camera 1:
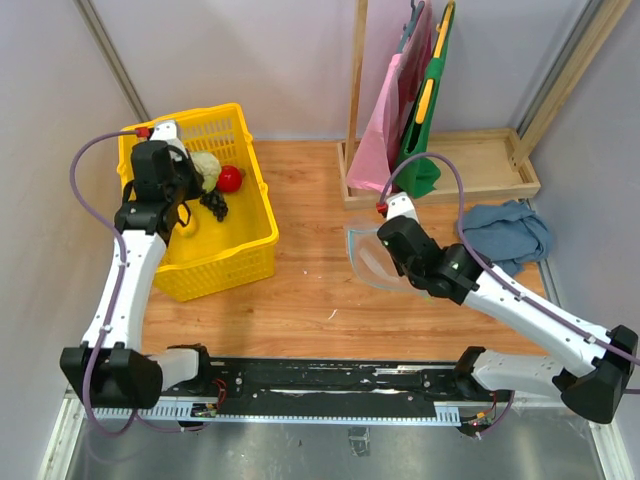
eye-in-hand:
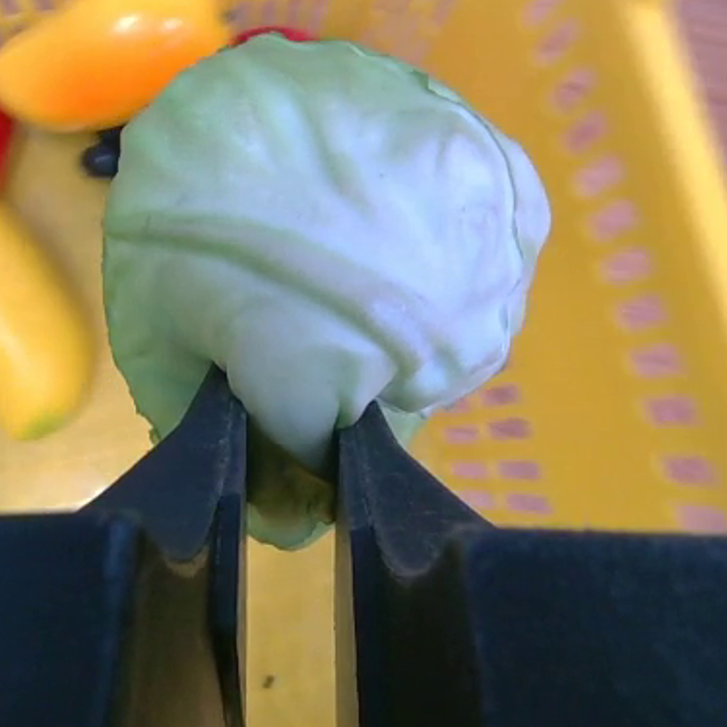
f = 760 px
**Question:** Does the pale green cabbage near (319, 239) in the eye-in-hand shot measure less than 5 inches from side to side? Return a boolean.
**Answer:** true

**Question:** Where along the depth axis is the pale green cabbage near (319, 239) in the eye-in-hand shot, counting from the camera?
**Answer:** It's 4.6 inches away.

